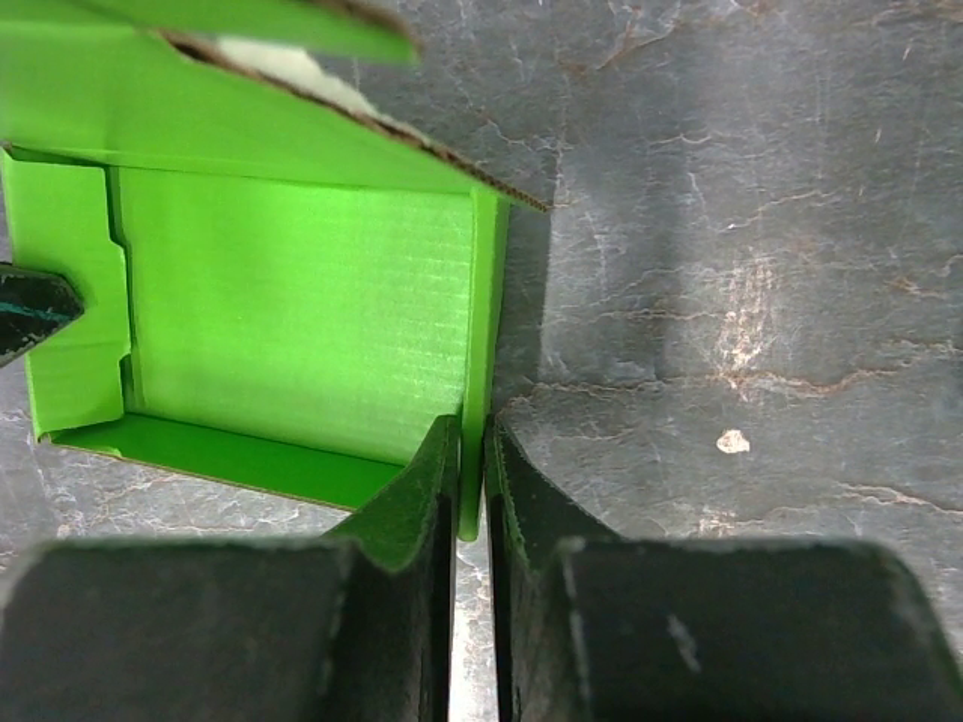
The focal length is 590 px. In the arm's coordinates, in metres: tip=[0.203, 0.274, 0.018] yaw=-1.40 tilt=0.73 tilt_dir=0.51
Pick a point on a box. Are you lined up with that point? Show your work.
Box: pixel (282, 259)
Where the gripper would land if lowered vertically: (469, 433)
Offset right in the picture: about -0.053 m
Offset up in the picture: about 0.044 m
Picture right, in the arm's axes = (cos(yaw), sin(yaw)) = (cos(-1.40), sin(-1.40)) = (0.170, -0.985)
Picture up, in the arm's axes = (-sin(yaw), cos(yaw)) = (0.985, 0.170)
Move = offset right * picture right + offset up * picture up = -0.053 * (0.170, -0.985) + 0.044 * (0.985, 0.170) = (0.034, 0.060) m
New position = tip + move = (0.203, 0.274) + (0.034, 0.060) = (0.237, 0.334) m
Length of the move = sqrt(0.034^2 + 0.060^2) = 0.069 m
Lined up (within 0.02 m)? 0.069 >= 0.02, so no
